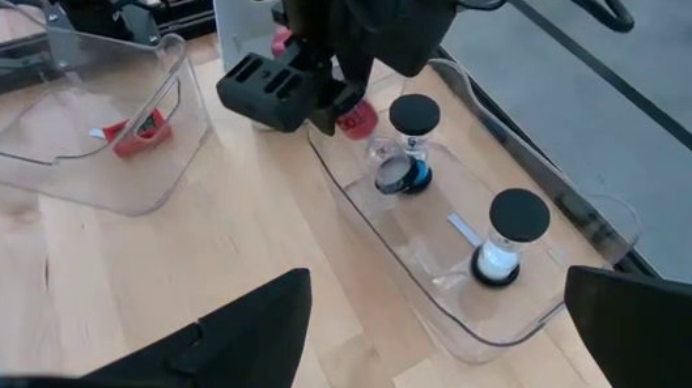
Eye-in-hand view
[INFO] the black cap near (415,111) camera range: 38.5 cm
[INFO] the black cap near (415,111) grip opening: 4.5 cm
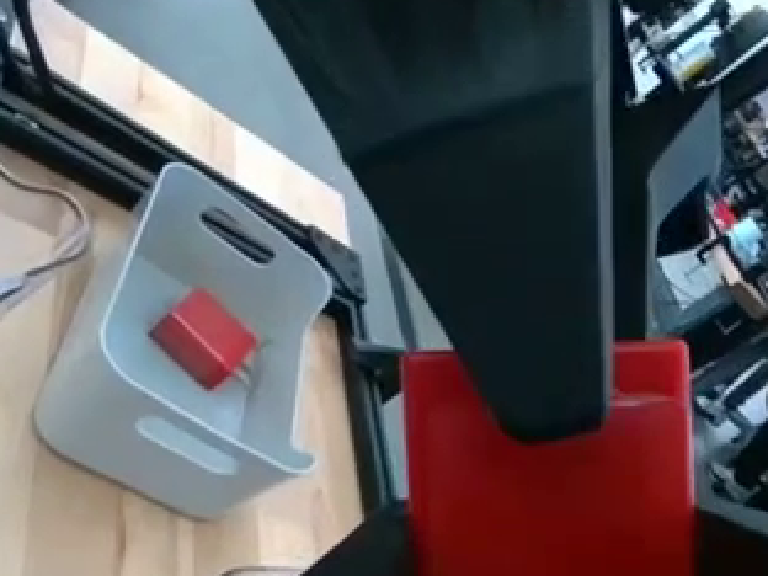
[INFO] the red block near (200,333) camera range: 52.1 cm
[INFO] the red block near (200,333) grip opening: 5.6 cm
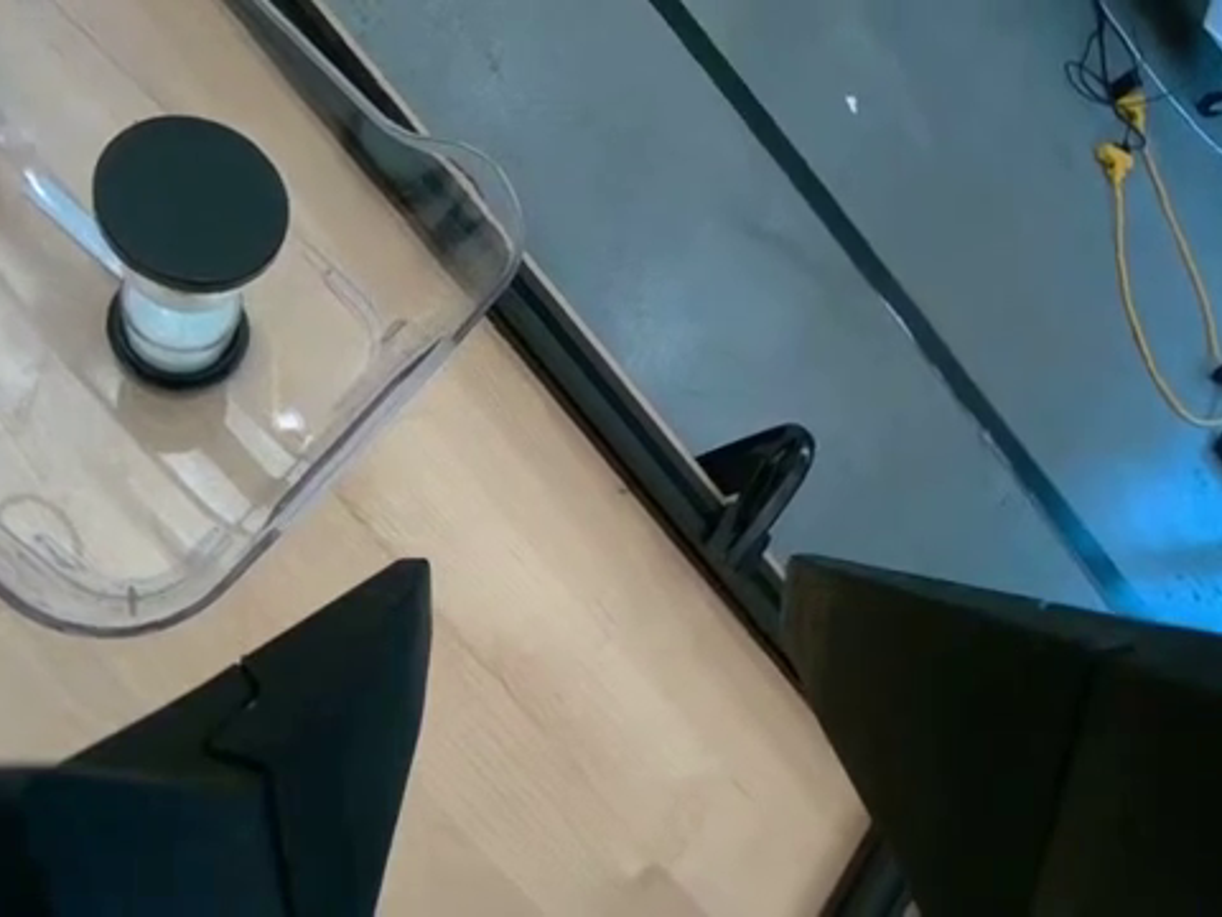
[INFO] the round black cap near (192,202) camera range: 20.9 cm
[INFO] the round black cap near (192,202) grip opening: 4.5 cm
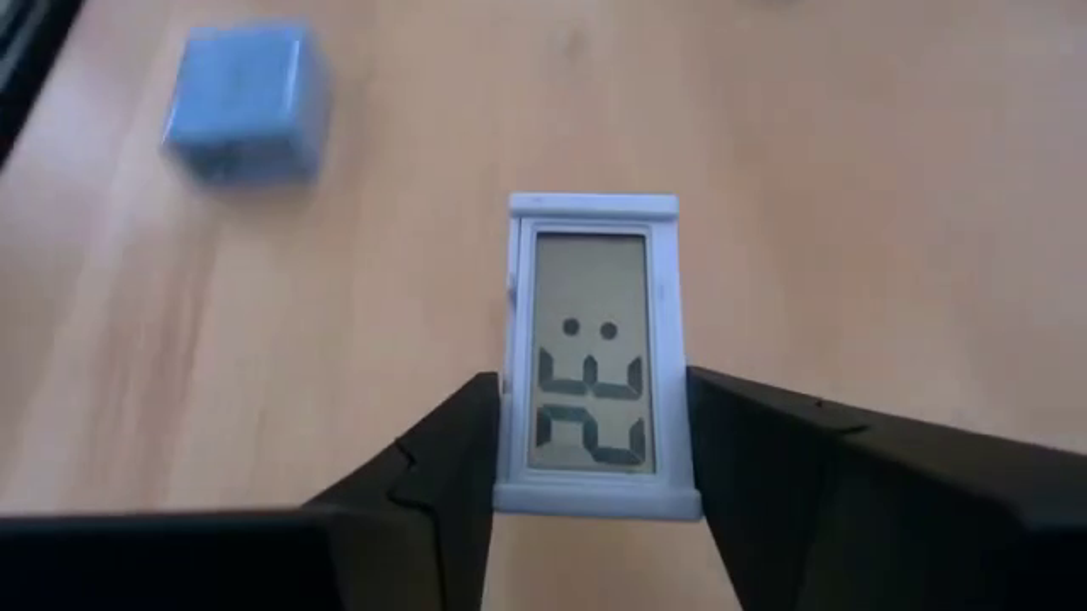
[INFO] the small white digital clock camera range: 9.5 cm
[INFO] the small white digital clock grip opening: 3.2 cm
